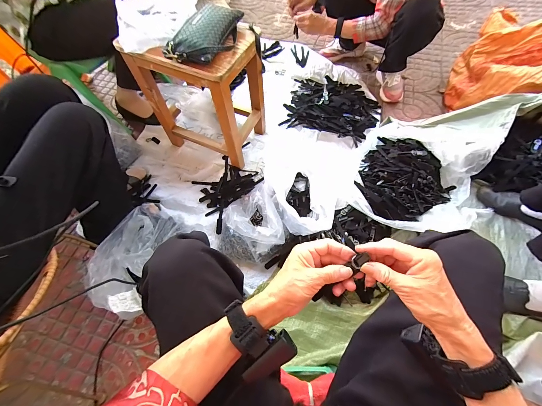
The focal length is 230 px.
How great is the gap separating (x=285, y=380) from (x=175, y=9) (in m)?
0.91

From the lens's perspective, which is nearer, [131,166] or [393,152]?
[393,152]

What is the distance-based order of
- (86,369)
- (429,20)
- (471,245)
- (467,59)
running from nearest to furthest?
(471,245) → (86,369) → (429,20) → (467,59)

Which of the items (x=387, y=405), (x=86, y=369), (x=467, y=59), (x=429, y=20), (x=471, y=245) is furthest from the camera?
(x=467, y=59)

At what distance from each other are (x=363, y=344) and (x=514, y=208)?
0.71 m

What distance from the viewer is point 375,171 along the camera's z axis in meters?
0.77

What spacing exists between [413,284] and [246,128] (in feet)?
2.22

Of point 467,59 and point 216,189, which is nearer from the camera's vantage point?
point 216,189

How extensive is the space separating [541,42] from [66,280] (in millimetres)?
1724

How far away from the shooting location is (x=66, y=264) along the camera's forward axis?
2.403 feet

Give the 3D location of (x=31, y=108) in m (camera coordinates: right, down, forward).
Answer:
(-0.486, -0.191, 0.476)

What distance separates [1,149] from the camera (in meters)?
0.45

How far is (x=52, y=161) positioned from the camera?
0.41 m

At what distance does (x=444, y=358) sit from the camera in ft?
0.83

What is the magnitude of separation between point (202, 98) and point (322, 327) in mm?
800

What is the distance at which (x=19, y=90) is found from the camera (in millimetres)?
462

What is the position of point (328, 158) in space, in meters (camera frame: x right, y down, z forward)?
(0.214, -0.166, 0.878)

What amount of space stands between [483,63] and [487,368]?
3.561 feet

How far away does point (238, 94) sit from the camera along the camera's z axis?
1.01 metres

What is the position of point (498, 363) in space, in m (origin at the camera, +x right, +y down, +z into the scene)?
(0.220, 0.155, 0.226)

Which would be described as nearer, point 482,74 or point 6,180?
point 6,180

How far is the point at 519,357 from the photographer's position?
1.748 ft

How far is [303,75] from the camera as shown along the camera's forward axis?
40.18 inches
